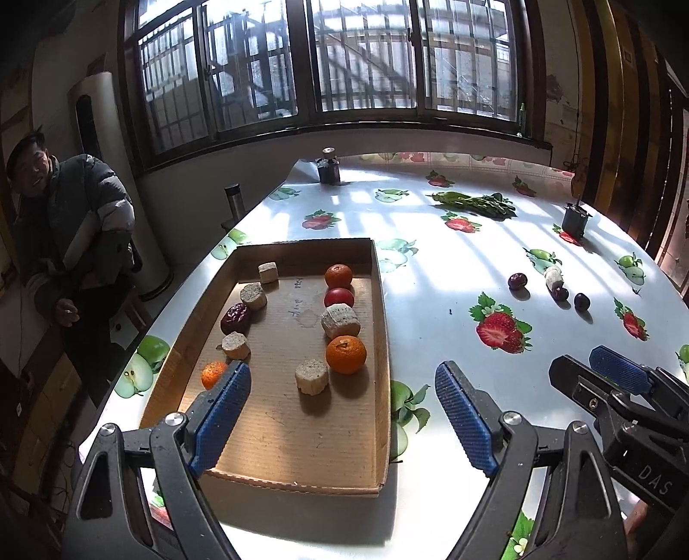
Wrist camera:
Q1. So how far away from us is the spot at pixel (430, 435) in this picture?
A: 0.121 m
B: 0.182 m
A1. B

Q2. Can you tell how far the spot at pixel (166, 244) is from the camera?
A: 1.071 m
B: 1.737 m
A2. B

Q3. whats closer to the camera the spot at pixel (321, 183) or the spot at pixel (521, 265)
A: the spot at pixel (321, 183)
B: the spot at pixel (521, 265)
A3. B

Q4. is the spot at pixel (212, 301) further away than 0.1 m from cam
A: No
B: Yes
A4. B

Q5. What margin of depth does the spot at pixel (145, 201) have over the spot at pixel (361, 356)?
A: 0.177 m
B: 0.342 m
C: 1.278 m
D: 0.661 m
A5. C

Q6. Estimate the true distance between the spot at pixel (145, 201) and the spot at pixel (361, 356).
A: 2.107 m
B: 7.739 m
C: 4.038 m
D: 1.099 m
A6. A

